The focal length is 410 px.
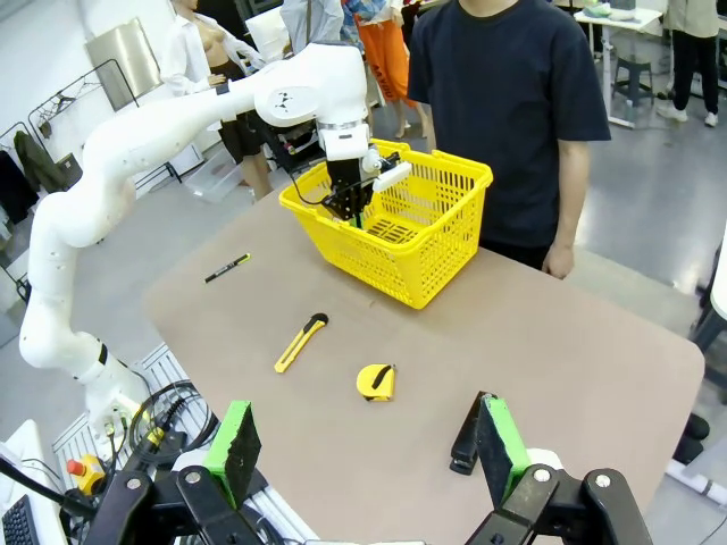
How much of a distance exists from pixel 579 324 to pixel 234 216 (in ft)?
9.16

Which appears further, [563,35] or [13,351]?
[13,351]

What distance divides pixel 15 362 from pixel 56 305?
3.01 metres

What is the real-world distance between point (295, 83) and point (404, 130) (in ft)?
9.44

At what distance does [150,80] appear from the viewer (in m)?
3.46

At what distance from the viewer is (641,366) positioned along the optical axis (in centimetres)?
54.3

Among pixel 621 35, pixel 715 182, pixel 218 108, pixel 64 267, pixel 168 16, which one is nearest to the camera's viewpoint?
pixel 218 108

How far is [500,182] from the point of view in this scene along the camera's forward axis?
86.7cm

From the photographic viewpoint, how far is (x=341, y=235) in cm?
71.7

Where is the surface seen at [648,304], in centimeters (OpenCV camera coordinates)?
(130.7, 10.3, 158.4)

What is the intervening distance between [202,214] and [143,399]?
2.52m

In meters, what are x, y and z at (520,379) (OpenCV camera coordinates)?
(0.244, 0.151, 0.597)

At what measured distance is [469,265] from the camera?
2.607ft

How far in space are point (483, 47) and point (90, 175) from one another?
75.3cm

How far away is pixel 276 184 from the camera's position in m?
3.10

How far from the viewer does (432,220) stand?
86.6 centimetres

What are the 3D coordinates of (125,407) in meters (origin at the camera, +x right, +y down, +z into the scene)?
(-0.584, 0.305, 0.865)

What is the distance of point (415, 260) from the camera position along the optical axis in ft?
2.07

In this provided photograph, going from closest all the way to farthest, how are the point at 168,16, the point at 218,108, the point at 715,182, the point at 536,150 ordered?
the point at 218,108 < the point at 536,150 < the point at 715,182 < the point at 168,16

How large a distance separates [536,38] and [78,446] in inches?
56.96

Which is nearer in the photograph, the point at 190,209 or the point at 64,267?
the point at 64,267

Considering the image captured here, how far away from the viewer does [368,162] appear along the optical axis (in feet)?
2.12

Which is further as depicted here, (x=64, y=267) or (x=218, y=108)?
(x=64, y=267)
